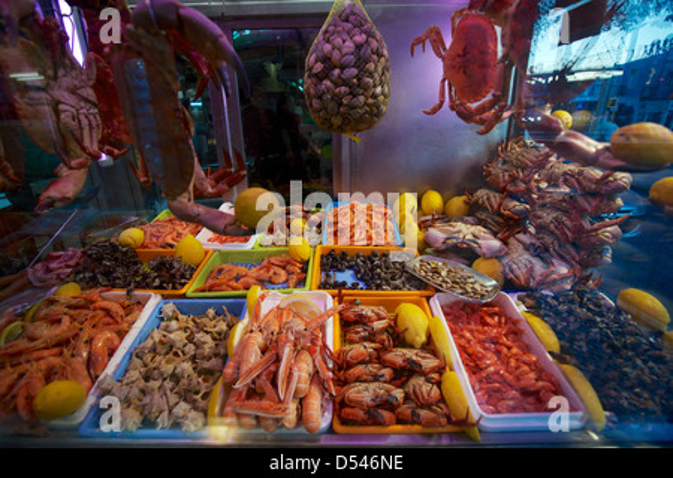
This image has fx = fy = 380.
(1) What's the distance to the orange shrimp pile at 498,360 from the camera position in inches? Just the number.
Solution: 26.4
